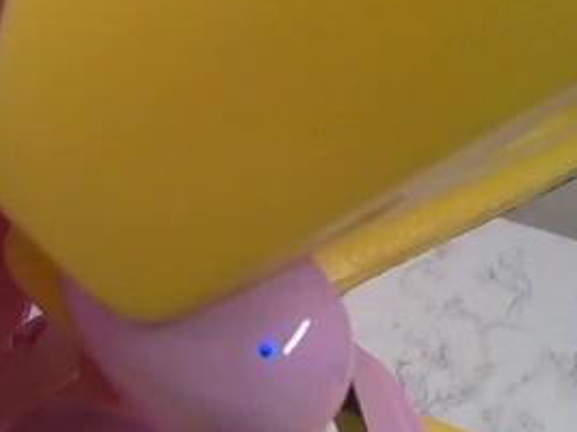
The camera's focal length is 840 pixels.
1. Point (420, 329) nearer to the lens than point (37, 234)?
no
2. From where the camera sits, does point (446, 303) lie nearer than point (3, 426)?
no
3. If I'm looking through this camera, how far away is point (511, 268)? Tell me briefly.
Point (511, 268) appears at a camera distance of 64.9 centimeters.
